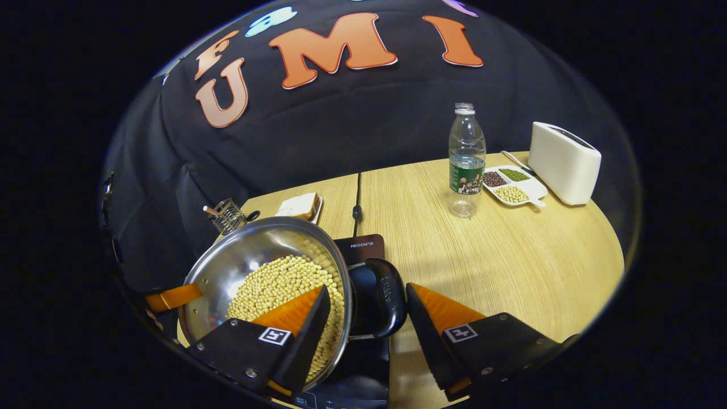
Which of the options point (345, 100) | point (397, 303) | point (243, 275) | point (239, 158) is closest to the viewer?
point (397, 303)

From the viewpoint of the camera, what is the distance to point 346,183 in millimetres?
524

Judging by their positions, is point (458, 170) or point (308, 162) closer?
point (458, 170)

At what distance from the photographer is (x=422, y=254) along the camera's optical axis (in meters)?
0.271

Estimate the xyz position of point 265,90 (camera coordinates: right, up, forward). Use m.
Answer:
(-0.310, 0.425, 0.387)

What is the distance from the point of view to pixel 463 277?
0.699 feet

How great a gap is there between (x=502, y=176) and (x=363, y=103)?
44.5cm

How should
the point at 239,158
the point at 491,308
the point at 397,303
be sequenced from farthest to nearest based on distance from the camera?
the point at 239,158
the point at 491,308
the point at 397,303

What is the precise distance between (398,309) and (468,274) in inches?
6.49

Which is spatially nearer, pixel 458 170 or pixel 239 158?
pixel 458 170

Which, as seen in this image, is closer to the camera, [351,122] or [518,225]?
[518,225]

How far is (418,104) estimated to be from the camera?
0.452 meters

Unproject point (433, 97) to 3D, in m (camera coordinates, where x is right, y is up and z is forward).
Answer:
(0.215, 0.392, 0.432)

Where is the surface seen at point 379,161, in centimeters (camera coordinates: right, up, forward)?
(5.0, 18.3, 58.5)

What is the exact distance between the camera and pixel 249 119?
0.434 m

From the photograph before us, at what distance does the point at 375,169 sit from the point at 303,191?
0.834 ft

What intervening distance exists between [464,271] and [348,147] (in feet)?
1.648

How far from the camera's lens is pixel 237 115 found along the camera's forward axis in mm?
410

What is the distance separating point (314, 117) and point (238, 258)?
0.477 metres

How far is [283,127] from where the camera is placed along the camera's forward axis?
485 mm

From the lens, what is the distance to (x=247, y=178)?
0.582 metres

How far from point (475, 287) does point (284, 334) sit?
0.777 feet

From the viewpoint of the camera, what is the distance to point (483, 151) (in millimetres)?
226
